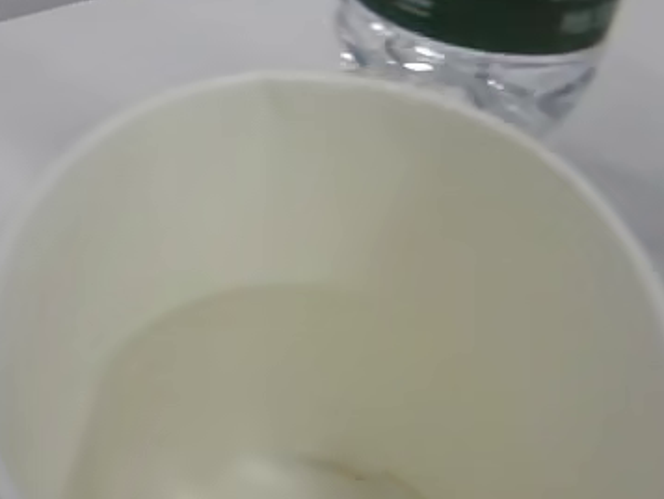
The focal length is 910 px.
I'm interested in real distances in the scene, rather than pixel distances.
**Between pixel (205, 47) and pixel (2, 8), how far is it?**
9.6 centimetres.

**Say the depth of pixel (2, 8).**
41.0 centimetres.

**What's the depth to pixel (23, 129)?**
32.5 centimetres.

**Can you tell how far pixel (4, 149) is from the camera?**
31.2 centimetres.

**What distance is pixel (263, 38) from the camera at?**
41.8 centimetres.

